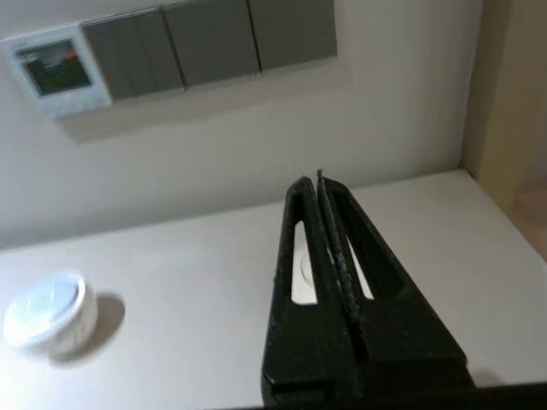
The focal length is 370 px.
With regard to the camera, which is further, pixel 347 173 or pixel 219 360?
pixel 347 173

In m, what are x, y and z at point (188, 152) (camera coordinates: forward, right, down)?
(0.481, -0.111, -0.069)

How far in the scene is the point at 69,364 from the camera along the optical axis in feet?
1.187

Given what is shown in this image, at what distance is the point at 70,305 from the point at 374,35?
1.387 ft

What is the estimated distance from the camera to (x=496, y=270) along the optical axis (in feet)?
1.209

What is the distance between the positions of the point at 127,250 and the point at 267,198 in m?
0.204

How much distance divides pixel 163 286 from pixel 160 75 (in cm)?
24.2

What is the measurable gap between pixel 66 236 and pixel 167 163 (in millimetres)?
214

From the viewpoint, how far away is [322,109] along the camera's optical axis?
1.487 ft

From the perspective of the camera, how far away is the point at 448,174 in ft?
1.638

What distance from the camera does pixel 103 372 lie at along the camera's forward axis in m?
0.351

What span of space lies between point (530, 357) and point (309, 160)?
316 millimetres

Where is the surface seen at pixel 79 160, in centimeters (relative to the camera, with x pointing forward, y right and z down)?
(48.1, -25.7, -5.9)

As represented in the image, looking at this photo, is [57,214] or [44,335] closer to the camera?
[44,335]

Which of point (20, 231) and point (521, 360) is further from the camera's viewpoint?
point (20, 231)

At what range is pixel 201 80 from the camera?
418 millimetres

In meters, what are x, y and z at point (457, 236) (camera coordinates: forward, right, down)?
(0.411, 0.205, 0.035)

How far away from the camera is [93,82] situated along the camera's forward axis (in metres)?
0.412

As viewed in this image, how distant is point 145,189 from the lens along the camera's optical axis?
0.512 m

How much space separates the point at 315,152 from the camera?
0.490 meters

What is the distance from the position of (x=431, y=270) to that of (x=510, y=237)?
0.333 ft
